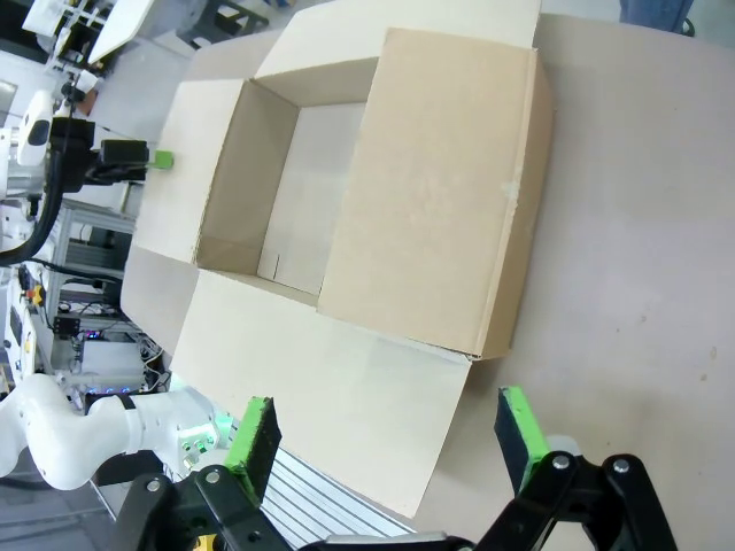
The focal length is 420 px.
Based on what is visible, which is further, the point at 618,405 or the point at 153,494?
the point at 618,405

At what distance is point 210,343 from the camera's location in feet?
1.420

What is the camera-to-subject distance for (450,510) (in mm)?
377

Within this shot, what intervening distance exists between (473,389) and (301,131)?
0.398 m

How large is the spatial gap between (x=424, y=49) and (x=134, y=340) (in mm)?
2314

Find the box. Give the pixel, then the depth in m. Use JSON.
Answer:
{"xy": [435, 183], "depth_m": 0.285}

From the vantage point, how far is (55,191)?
1.213 feet

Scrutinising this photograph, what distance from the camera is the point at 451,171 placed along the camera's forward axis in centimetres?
28.3

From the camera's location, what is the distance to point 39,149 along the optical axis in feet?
1.103

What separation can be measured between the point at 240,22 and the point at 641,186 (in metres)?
2.501

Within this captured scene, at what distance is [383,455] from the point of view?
0.300 metres

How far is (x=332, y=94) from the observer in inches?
18.89

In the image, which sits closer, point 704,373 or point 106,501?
point 704,373

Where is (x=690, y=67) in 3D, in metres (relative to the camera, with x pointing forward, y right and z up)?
(0.278, 0.318, 0.216)

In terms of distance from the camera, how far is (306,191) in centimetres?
51.7

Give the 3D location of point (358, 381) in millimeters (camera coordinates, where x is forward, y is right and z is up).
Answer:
(327, -8, -77)

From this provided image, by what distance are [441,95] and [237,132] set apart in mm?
290

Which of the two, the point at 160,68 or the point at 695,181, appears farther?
the point at 160,68
